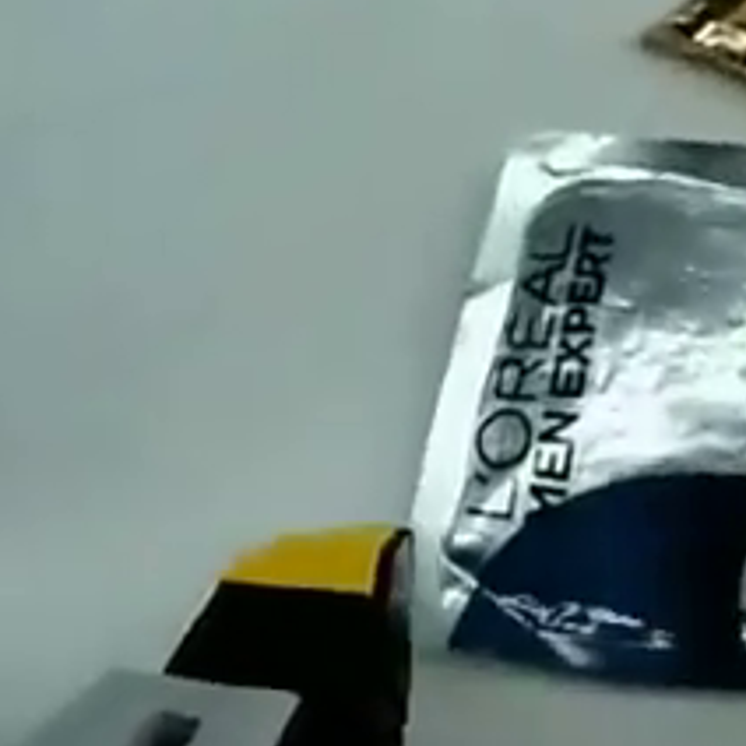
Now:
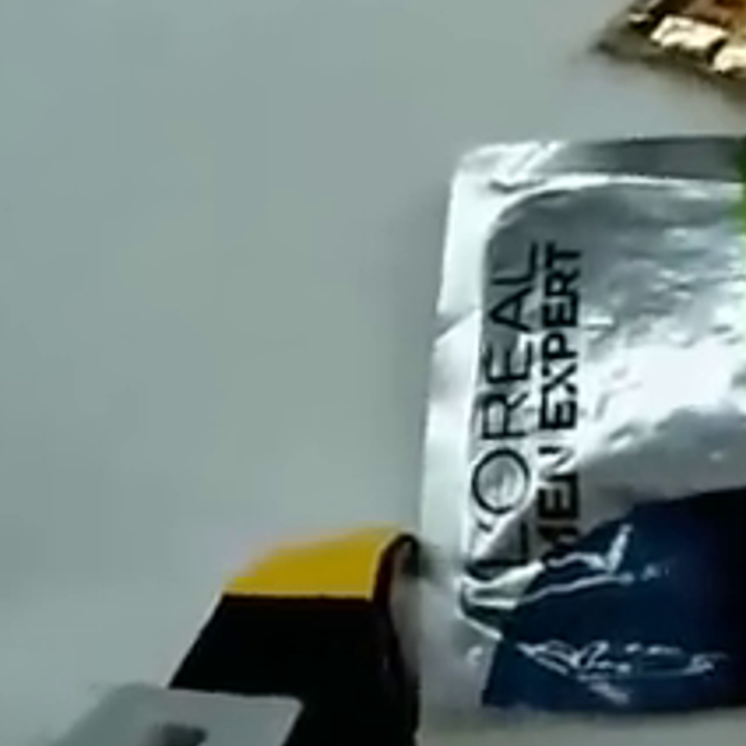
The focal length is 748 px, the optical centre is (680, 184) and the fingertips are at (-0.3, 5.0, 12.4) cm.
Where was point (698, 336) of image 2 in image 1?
[711, 327]
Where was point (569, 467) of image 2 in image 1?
[568, 432]
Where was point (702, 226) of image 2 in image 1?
[732, 229]
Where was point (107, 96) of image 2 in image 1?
[169, 63]
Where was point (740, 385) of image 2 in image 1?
[744, 378]
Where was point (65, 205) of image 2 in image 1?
[120, 161]
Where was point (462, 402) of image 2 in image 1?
[480, 363]
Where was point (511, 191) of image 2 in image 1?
[559, 176]
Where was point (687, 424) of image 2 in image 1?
[689, 408]
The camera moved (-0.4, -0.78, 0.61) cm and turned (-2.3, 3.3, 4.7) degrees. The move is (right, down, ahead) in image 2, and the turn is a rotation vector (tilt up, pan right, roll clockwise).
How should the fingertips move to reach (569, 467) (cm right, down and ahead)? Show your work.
Same point in image 1: (568, 432)
Lens distortion: large, but it mostly cancels out here
Without the rotation = (568, 432) rotated by (2.3, -3.3, -4.7) degrees = (545, 411)
Disparity in y = 411 − 467 = -56 px
Pixels from centre = 411 − 184 = 227 px
Depth = (focal length × move down − pixels from centre × move ahead) / disparity = (748 × (-0.78) − 227 × 0.61) / (-56) = (-583.44 − 138.47) / (-56) = -721.91 / (-56) = 12.9 cm
Right of the camera ≈ -2.0 cm
Down from the camera ≈ 5.2 cm
Offset = (right, down, depth) − fingertips = (-2.0, 5.2, 12.9) − (-0.3, 5.0, 12.4) = (-1.7, 0.2, 0.5) cm
Would the fingertips close on that exact spot? yes
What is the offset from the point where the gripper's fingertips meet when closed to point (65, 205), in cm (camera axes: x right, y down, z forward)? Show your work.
Same point in image 1: (120, 161)
Lens distortion: too large to triangulate
Estimated depth ≈ 16.6 cm
Right of the camera ≈ -18.3 cm
Down from the camera ≈ 0.6 cm
Offset = (right, down, depth) − fingertips = (-18.3, 0.6, 16.6) − (-0.3, 5.0, 12.4) = (-18.0, -4.4, 4.2) cm
Would the fingertips close on that exact spot? no
